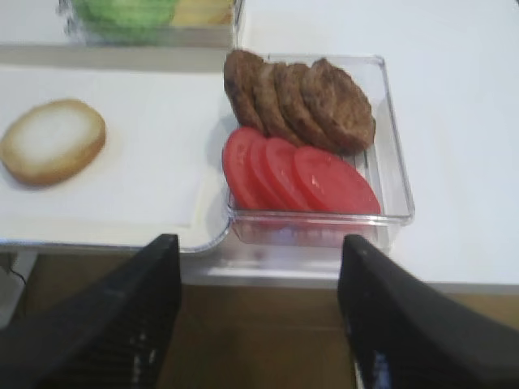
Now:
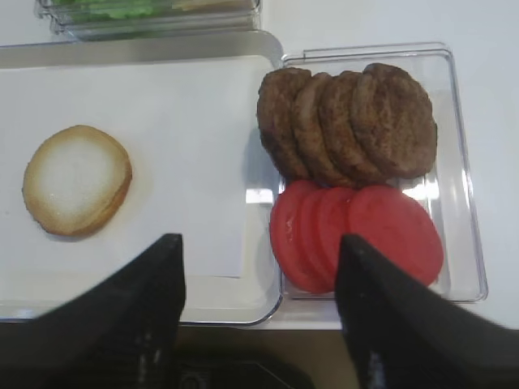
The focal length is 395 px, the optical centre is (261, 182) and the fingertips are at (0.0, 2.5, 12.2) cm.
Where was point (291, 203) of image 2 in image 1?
[244, 138]
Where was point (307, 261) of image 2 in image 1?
[256, 183]
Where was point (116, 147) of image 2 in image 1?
[96, 116]
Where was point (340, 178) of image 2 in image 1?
[290, 133]
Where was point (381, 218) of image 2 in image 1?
[326, 171]
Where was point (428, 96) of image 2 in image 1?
[367, 99]
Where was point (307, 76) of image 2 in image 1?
[269, 63]
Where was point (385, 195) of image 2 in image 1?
[331, 159]
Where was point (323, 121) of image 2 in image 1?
[277, 84]
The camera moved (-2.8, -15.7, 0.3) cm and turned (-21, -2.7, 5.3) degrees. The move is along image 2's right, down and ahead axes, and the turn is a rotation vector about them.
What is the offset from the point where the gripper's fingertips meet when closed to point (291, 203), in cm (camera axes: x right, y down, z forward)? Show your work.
In image 1: (244, 138)
Lens distortion: small
Without the rotation = (244, 138) rotated by (21, 2.7, -5.3) degrees = (250, -21)
Shift in y = -21 - 203 = -224 px
Pixels from centre = -21 - 182 = -203 px
Depth = (focal length * move down - pixels from centre * move ahead) / shift = (395 * (-15.7) - (-203) * 0.3) / (-224) = (-6201.5 - (-60.9)) / (-224) = -6140.6 / (-224) = 27.4 cm
Right of the camera = (x - centre x) * depth / focal length = (291 - 261) * 27.4 / 395 = 2.1 cm
Down from the camera = (y - centre y) * depth / focal length = (203 - 182) * 27.4 / 395 = 1.5 cm
From the fingertips = (right, down, depth) - fingertips = (2.1, 1.5, 27.4) - (0.0, 2.5, 12.2) = (2.1, -1.0, 15.2) cm
Would the fingertips close on that exact spot? no
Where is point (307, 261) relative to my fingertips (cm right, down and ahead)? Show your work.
In image 1: (256, 183)
Lens distortion: small
Without the rotation = (256, 183) rotated by (21, 2.7, -5.3) degrees = (268, 31)
Shift in y = 31 - 261 = -230 px
Pixels from centre = 31 - 182 = -151 px
Depth = (focal length * move down - pixels from centre * move ahead) / shift = (395 * (-15.7) - (-151) * 0.3) / (-230) = (-6201.5 - (-45.3)) / (-230) = -6156.2 / (-230) = 26.8 cm
Right of the camera = (x - centre x) * depth / focal length = (307 - 261) * 26.8 / 395 = 3.1 cm
Down from the camera = (y - centre y) * depth / focal length = (261 - 182) * 26.8 / 395 = 5.4 cm
From the fingertips = (right, down, depth) - fingertips = (3.1, 5.4, 26.8) - (0.0, 2.5, 12.2) = (3.1, 2.9, 14.6) cm
Would the fingertips close on that exact spot? no
